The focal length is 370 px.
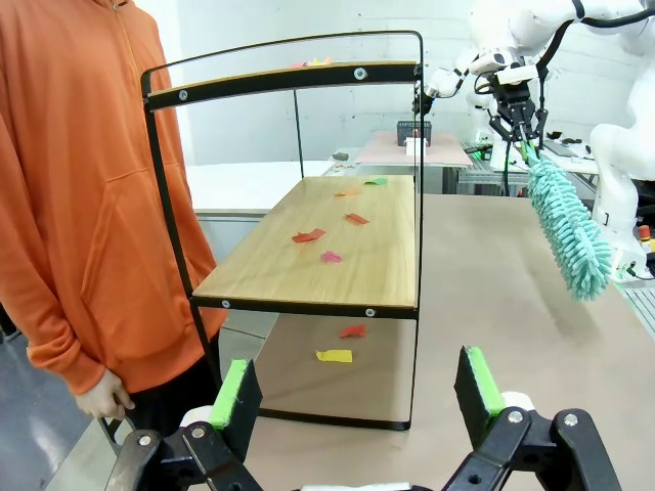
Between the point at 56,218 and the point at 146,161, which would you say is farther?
the point at 146,161

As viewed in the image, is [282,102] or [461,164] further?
[282,102]

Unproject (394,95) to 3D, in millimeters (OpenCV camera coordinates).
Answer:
(639, -1504, 3323)

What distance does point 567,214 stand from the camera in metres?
0.474

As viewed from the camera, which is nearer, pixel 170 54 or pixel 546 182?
pixel 546 182

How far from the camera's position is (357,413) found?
0.384m

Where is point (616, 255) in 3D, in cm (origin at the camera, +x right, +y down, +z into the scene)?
(74.0, 1.0, 74.6)

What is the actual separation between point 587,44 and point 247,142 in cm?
331.7

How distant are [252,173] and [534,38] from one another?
3.665 ft

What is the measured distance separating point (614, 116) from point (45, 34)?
4199 mm

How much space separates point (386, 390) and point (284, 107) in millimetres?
3180

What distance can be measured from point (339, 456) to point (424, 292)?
0.327 m

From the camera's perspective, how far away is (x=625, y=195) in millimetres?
700

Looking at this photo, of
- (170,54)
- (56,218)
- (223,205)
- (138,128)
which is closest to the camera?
(56,218)

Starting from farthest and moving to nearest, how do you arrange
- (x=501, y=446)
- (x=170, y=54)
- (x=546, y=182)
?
(x=170, y=54) > (x=546, y=182) > (x=501, y=446)

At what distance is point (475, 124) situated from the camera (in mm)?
2432

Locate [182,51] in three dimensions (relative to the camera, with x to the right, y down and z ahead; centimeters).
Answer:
(-76.8, -105.4, 165.1)

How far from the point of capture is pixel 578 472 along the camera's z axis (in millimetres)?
63

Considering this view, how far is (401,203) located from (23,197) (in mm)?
485

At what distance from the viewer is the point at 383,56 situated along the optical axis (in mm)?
3111

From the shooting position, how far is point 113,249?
1.367 ft

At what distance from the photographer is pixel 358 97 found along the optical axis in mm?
3387

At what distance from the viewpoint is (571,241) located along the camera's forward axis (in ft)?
1.478
